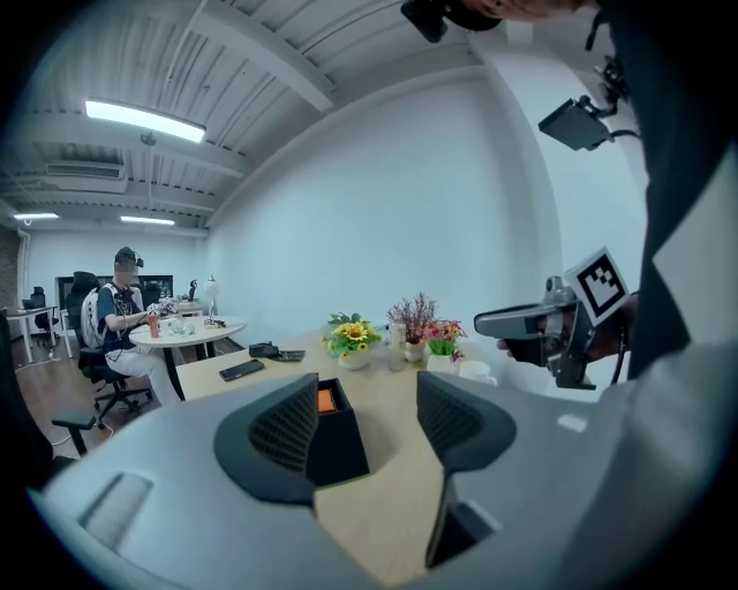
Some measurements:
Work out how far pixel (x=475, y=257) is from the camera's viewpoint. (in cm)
86.6 centimetres

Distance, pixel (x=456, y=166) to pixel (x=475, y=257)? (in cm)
58.2 centimetres

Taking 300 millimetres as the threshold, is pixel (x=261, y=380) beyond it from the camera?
Yes

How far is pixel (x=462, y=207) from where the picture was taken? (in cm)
87.5 centimetres

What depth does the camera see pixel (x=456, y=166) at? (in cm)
86.3 centimetres

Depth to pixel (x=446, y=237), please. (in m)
0.935 metres

